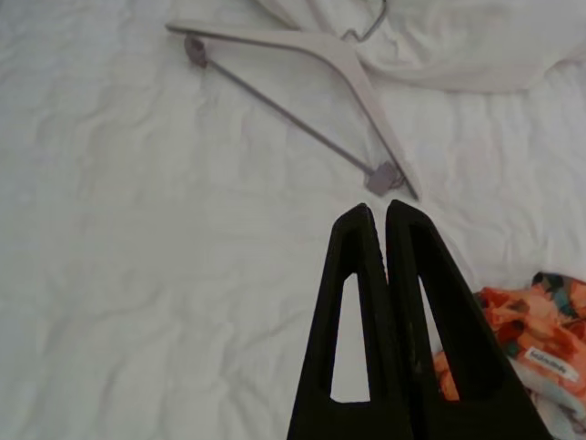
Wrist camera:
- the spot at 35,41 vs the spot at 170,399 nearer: The spot at 170,399.
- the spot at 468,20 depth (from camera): 85.6 cm.
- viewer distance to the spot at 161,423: 63.1 cm.
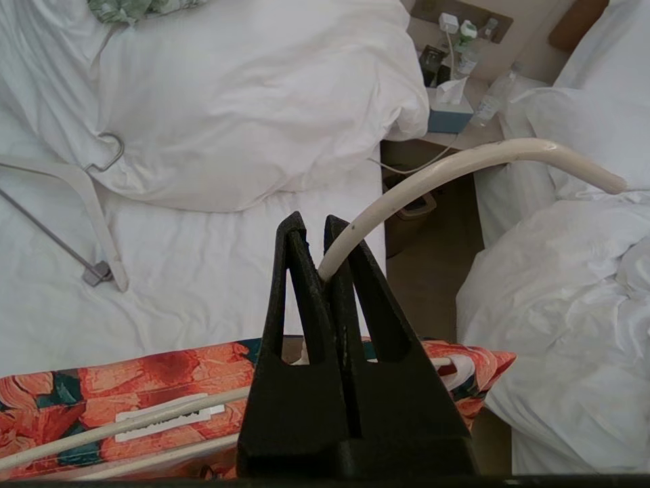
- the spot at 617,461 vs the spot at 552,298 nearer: The spot at 617,461.
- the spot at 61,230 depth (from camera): 81.8 cm.
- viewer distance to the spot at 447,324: 161.6 cm.
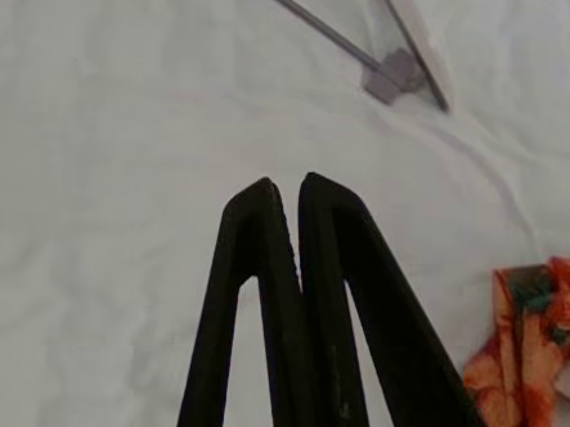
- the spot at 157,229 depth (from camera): 65.0 cm.
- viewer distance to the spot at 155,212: 65.5 cm.
